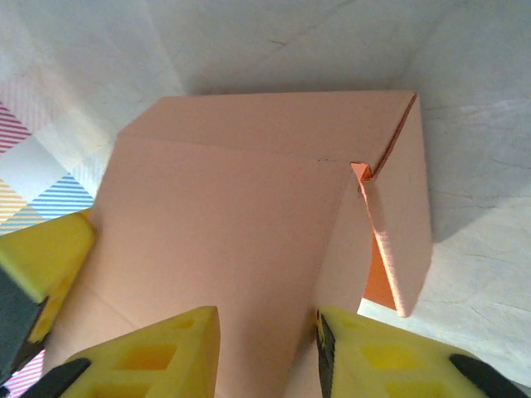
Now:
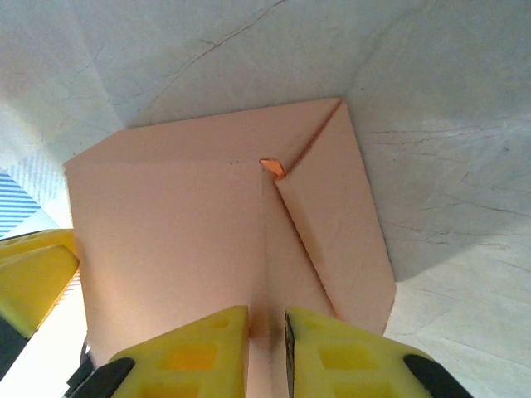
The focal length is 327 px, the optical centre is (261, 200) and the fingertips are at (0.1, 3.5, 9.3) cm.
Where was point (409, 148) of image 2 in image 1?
[460, 121]
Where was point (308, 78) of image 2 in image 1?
[366, 66]
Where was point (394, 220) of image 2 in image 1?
[445, 189]
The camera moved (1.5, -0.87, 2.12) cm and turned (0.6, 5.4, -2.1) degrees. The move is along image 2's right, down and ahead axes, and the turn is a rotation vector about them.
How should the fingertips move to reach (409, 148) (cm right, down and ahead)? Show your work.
Same point in image 1: (460, 121)
Lens distortion: small, but the parallax is too slight for a reliable depth
Depth by eye ~ 10.5 cm
Right of the camera = (x - centre x) * depth / focal length = (409 - 261) * 10.5 / 327 = 4.8 cm
Down from the camera = (y - centre y) * depth / focal length = (148 - 200) * 10.5 / 327 = -1.7 cm
From the fingertips = (right, down, depth) - fingertips = (4.8, -1.7, 10.5) - (0.1, 3.5, 9.3) = (4.7, -5.2, 1.2) cm
Between the fingers? no
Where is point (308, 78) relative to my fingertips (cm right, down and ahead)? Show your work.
Same point in image 1: (366, 66)
Lens distortion: small
With the camera's turn undone = (366, 66) rotated by (-0.6, -5.4, 2.1) degrees = (337, 77)
Disparity in x = 337 - 308 = 29 px
Pixels from centre = 337 - 261 = 76 px
Depth = (focal length * move right - pixels from centre * move ahead) / disparity = (327 * 1.5 - 76 * 2.12) / 29 = (490.5 - 161.12) / 29 = 329.38 / 29 = 11.4 cm
Right of the camera = (x - centre x) * depth / focal length = (308 - 261) * 11.4 / 327 = 1.6 cm
Down from the camera = (y - centre y) * depth / focal length = (78 - 200) * 11.4 / 327 = -4.3 cm
From the fingertips = (right, down, depth) - fingertips = (1.6, -4.3, 11.4) - (0.1, 3.5, 9.3) = (1.5, -7.8, 2.1) cm
Between the fingers? no
